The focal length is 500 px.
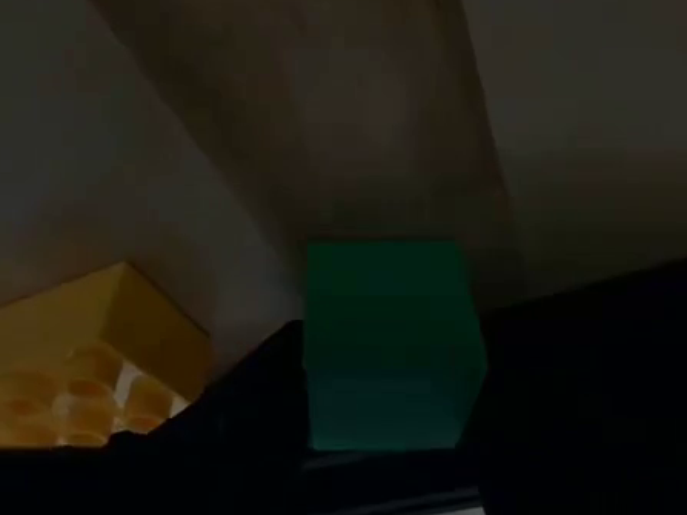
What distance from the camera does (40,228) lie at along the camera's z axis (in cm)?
9.7

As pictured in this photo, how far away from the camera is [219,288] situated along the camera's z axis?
0.11 meters

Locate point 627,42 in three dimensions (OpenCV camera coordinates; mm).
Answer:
(42, -32, 73)

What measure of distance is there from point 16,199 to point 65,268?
0.064 ft

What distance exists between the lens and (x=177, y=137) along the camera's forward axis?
83 millimetres

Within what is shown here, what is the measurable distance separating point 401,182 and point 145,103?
0.148 ft

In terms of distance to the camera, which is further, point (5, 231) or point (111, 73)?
point (5, 231)

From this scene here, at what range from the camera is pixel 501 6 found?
0.07m

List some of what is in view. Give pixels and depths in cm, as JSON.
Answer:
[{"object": "green block", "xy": [391, 345], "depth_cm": 8.4}, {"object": "yellow block", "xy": [48, 362], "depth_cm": 9.4}]

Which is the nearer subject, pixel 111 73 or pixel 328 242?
pixel 111 73

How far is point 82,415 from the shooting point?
0.345ft

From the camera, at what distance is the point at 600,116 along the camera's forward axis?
0.271ft

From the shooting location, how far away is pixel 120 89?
0.250ft

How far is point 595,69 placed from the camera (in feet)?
0.25

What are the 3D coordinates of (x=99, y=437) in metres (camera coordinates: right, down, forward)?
(-0.055, 0.040, 0.111)

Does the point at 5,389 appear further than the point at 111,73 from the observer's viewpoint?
Yes

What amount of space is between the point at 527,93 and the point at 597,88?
0.01m

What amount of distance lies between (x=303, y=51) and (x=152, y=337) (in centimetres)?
6.6
